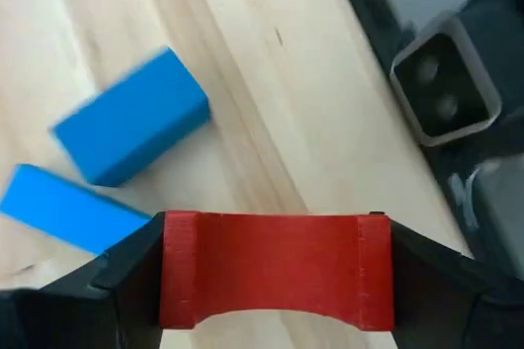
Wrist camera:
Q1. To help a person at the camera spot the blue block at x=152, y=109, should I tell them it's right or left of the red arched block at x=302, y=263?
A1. left

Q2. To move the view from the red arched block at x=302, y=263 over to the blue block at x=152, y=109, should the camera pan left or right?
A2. left

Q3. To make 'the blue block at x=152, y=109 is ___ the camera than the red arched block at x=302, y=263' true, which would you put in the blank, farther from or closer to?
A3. farther from

